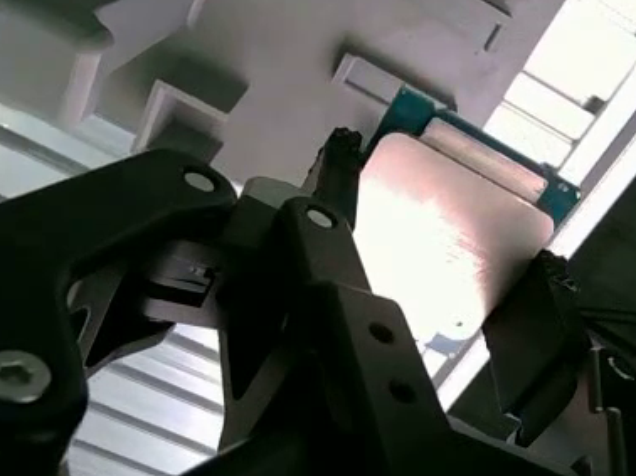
**Estimate the true distance between the point at (477, 460) and the point at (98, 36).**
156 mm

**depth from camera for the point at (148, 288)**
104 mm

**Does the point at (98, 36) or the point at (211, 179) sit farther from the camera?**
The point at (98, 36)

**The point at (530, 9) is how far from the camera?**
291 mm

**Where along the depth axis is the point at (372, 59), counting from the camera?**
311 mm

**Can you measure the point at (84, 269) to the point at (211, 179)?**
32 mm

**How much distance separates the camera from the point at (477, 460)?**
79 mm

